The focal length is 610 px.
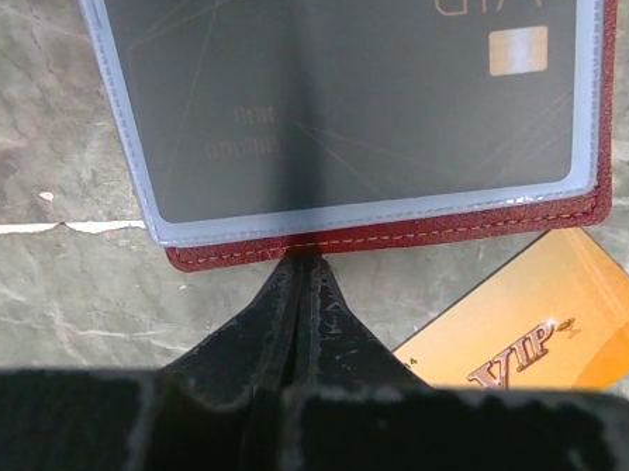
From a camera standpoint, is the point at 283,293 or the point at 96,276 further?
the point at 96,276

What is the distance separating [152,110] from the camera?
11.7cm

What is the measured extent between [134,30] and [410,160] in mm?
58

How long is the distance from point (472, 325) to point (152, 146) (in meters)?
0.094

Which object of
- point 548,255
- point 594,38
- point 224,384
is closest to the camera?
point 224,384

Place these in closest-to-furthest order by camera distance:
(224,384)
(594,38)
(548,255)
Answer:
1. (224,384)
2. (594,38)
3. (548,255)

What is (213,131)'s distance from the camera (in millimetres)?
119

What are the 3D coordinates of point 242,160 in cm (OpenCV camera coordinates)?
(-1.4, -1.5, 12.2)

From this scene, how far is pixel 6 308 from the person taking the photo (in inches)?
6.39

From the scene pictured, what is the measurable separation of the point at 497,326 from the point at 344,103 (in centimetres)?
8.0

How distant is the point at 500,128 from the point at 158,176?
2.71 inches

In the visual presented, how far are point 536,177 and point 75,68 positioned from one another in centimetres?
9.9

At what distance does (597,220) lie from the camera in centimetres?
14.1

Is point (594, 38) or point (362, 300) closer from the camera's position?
point (594, 38)

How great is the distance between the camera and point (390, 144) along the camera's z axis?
119 mm

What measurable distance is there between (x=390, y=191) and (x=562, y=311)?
0.067 meters

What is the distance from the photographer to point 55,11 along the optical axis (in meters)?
0.122

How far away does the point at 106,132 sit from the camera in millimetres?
136

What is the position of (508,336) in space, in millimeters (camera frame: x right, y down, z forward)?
(52, 27, 163)

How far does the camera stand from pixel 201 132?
11.9 cm

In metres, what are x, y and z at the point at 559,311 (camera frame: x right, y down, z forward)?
(0.064, 0.020, 0.159)

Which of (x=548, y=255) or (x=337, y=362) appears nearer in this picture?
(x=337, y=362)

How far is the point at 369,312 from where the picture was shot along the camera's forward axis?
0.527 feet
